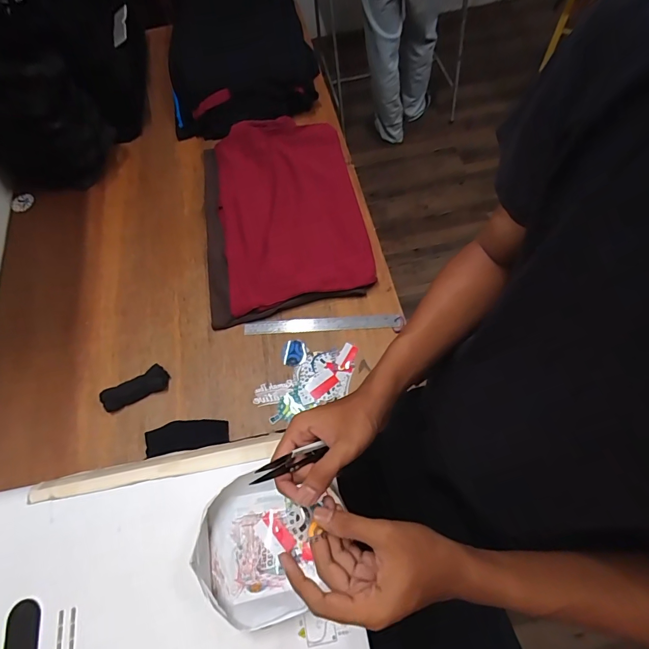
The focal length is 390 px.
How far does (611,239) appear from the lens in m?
0.405

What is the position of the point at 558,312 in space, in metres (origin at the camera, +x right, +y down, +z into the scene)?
(0.260, -0.014, 0.435)

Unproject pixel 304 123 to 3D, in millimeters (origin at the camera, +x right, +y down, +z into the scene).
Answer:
(-54, -553, 1077)

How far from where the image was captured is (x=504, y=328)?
0.458 meters

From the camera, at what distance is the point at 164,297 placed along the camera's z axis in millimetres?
884

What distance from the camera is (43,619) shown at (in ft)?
1.641

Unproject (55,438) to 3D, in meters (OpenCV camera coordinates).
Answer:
(-0.532, 0.225, 0.774)

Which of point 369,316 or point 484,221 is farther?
point 484,221

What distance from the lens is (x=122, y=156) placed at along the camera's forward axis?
1.068 metres

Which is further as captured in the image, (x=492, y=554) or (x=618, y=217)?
(x=618, y=217)

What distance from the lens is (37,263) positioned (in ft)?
3.269

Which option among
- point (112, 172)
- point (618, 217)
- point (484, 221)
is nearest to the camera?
point (618, 217)

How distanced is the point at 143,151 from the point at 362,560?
115.8cm

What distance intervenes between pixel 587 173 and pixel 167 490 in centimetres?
64.3

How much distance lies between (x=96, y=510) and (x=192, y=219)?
2.183 feet

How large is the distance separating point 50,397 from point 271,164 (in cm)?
72.7

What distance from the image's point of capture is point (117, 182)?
1.017 meters

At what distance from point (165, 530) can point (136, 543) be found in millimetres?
41

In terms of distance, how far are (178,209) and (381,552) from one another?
915mm

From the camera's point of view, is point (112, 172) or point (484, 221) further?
point (484, 221)

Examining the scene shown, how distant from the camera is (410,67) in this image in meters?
1.964

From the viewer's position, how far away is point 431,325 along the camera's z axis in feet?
1.470

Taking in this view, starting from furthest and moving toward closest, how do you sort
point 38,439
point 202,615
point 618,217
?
point 38,439 → point 202,615 → point 618,217
